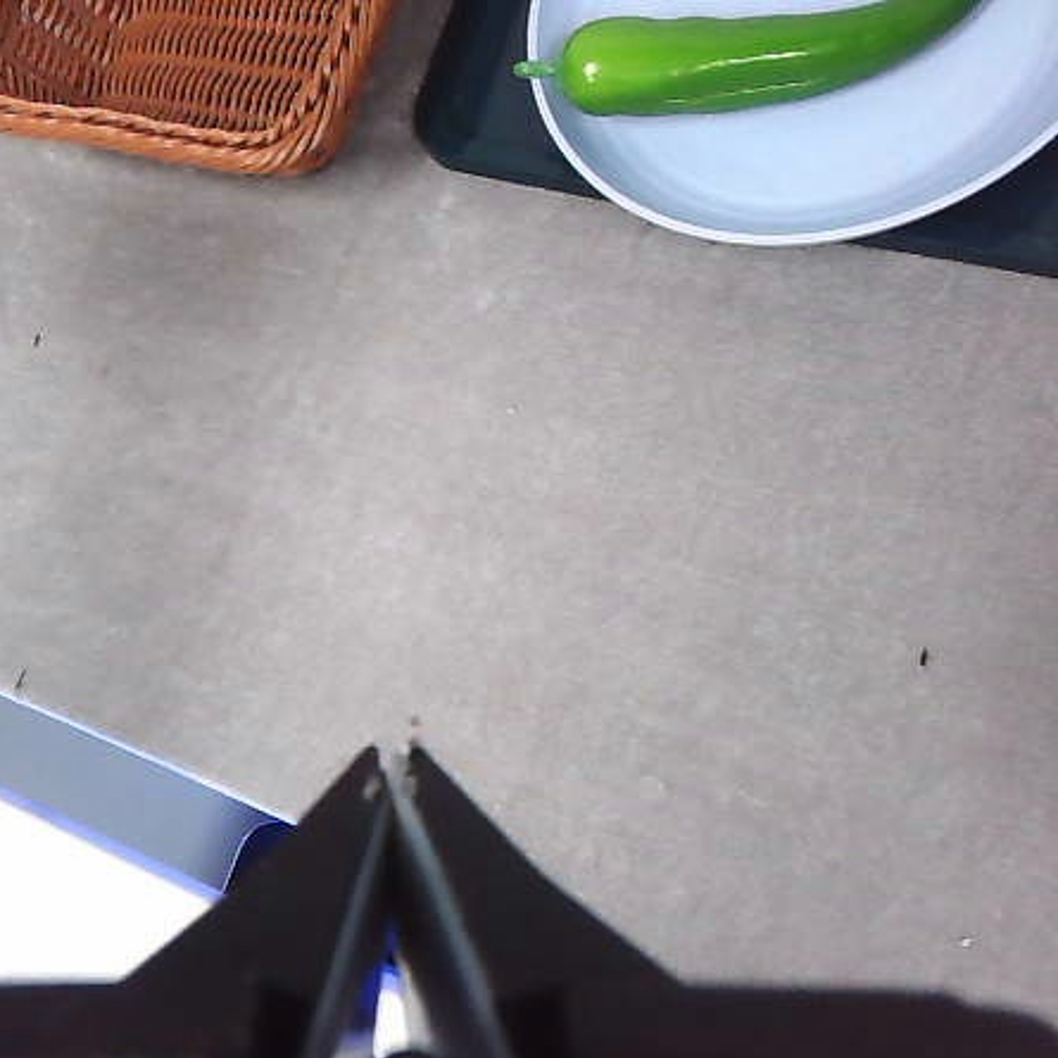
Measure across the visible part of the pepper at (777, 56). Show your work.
Real size ≈ 13.6 cm
Endpoints: (514, 73), (920, 48)
Apparent size = sqrt((920 - 514)^2 + (73 - 48)^2) = 407 px
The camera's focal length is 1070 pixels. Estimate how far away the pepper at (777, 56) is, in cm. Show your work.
Depth = focal length * real size / apparent size = 1070 * 13.6 / 407 = 35.8 cm
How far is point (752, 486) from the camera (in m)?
0.366
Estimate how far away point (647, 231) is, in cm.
40.0
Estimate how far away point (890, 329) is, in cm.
36.1
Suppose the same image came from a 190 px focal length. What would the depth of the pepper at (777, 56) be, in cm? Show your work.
Depth = focal length * real size / apparent size = 190 * 13.6 / 407 = 6.3 cm
